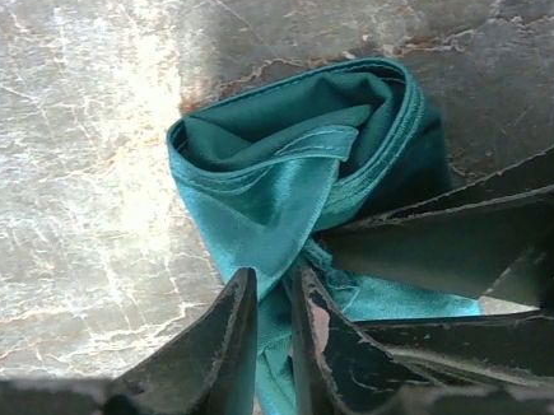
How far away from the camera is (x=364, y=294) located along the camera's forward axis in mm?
173

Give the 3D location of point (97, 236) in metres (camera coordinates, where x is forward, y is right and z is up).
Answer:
(0.186, -0.061, -0.010)

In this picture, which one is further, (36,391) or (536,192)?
(536,192)

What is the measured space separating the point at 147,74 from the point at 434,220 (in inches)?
3.66

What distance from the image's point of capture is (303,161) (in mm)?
149

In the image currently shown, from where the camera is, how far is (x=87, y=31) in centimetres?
15.7

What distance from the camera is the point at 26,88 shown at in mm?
163

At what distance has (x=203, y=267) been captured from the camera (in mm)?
194

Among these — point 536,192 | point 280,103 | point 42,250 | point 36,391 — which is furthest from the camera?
point 42,250

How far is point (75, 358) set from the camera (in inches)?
8.27

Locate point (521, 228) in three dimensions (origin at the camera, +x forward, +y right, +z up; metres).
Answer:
(0.146, 0.065, -0.006)

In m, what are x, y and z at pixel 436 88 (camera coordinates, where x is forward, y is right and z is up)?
(0.169, 0.049, 0.037)

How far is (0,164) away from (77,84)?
3.8cm

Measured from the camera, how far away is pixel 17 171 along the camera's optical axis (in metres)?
0.175

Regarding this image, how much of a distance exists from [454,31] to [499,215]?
0.058 m

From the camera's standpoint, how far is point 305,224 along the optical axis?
150mm

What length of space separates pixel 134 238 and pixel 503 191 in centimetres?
11.8

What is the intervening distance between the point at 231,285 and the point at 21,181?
0.294ft

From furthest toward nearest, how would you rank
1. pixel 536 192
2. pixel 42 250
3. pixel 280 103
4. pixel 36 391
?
pixel 42 250
pixel 280 103
pixel 536 192
pixel 36 391

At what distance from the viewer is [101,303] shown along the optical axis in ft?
0.654

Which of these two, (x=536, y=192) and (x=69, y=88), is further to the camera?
(x=69, y=88)

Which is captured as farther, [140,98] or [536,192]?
[140,98]
